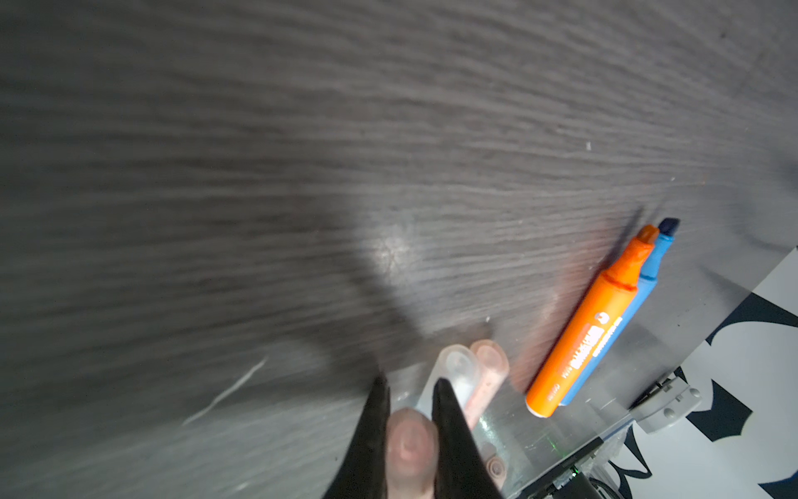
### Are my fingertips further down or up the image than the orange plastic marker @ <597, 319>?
The fingertips are further down in the image.

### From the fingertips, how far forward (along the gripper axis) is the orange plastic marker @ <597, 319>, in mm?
Around 38 millimeters forward.

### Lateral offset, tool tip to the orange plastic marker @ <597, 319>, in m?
0.089 meters right, roughly.

